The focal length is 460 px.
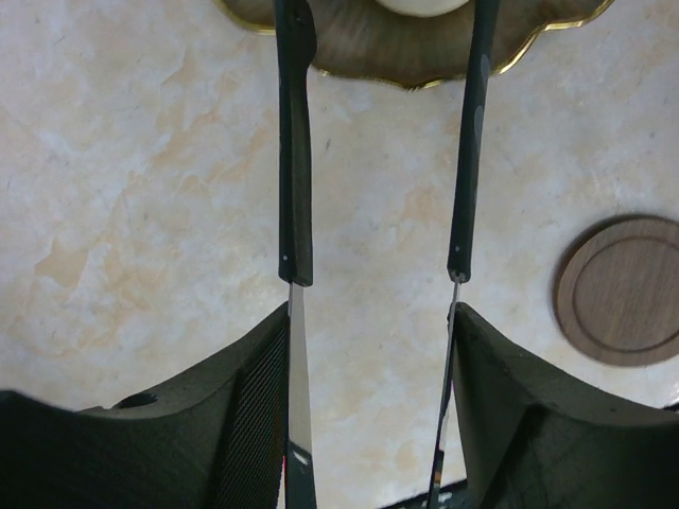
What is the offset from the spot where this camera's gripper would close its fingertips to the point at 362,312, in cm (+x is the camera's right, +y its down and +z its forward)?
(0.3, 1.6, 13.3)

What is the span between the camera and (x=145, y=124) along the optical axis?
277mm

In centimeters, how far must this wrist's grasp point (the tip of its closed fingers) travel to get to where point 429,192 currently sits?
12.8

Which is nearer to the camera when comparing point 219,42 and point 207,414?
point 207,414

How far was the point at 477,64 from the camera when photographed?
13.1 centimetres

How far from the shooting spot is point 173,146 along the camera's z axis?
10.93 inches

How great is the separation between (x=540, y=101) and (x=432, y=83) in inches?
2.72

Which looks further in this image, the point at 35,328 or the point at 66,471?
the point at 35,328

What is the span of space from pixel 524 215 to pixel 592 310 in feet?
0.221

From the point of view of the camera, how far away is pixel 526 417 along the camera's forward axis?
7.1 centimetres

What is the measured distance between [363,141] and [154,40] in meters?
0.131

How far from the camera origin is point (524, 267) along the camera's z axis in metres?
0.258

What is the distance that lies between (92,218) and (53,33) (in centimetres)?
10.8

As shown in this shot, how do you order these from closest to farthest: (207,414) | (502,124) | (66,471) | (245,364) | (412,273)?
(66,471) → (207,414) → (245,364) → (502,124) → (412,273)

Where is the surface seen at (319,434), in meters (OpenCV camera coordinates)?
(-0.013, 0.120, 0.306)

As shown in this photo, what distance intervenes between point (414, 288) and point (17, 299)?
26.4 cm

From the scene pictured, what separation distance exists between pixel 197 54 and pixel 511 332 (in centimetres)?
24.2

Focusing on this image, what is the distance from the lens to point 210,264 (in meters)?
0.291

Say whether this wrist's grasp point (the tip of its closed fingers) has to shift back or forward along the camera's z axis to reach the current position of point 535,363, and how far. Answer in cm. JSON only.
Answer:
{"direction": "back", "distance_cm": 5.6}

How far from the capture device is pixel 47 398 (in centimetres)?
33.5

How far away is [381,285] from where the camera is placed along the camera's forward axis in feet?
0.903

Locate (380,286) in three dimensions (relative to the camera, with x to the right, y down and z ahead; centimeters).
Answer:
(2.5, 1.9, 27.6)

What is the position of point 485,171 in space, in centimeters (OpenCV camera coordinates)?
(8.1, -4.6, 25.0)

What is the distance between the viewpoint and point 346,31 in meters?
0.219

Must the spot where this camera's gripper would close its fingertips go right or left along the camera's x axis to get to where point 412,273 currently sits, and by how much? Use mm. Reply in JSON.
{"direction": "right", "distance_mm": 32}

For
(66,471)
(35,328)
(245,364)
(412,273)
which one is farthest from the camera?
(35,328)

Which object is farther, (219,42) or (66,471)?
(219,42)
